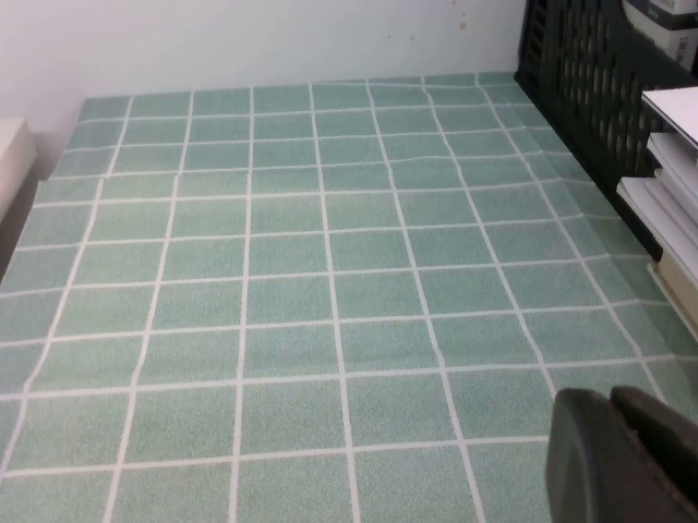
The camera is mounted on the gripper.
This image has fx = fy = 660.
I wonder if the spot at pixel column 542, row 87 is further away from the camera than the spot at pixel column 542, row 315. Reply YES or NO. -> YES
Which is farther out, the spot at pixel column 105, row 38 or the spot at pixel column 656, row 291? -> the spot at pixel column 105, row 38
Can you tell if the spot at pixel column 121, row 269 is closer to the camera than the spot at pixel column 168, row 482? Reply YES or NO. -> NO
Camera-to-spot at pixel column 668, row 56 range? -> 35.8 cm
